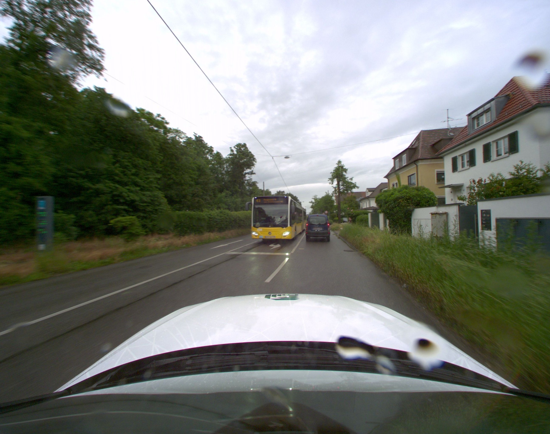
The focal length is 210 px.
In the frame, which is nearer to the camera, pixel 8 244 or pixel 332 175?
pixel 8 244

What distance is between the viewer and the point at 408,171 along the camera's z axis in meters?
27.2

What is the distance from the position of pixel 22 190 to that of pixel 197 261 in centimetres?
939

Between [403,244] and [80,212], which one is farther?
[80,212]

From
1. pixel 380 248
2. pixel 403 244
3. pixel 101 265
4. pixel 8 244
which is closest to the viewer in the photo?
pixel 403 244

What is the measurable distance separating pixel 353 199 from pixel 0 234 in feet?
238

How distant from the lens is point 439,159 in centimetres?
2368

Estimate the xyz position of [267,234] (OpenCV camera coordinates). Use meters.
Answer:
(-0.72, 1.10, 12.53)

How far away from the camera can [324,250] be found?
9286mm

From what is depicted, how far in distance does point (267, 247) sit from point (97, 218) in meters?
11.2

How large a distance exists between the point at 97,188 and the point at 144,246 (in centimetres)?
712

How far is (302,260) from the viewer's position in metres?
7.11

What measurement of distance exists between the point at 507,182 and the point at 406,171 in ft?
64.3

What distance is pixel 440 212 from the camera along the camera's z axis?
9.39 m

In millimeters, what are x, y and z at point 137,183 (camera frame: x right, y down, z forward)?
(-10771, -2449, 15681)

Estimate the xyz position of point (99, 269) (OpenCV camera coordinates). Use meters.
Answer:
(-6.27, 1.86, 7.20)

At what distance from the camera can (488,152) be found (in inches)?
576

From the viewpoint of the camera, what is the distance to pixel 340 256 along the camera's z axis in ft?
25.6

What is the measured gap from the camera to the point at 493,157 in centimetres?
1428

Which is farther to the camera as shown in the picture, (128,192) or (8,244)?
(128,192)

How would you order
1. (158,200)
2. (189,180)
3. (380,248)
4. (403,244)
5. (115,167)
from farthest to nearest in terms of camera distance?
(189,180), (158,200), (115,167), (380,248), (403,244)

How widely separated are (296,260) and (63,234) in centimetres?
910

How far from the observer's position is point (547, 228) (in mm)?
5254
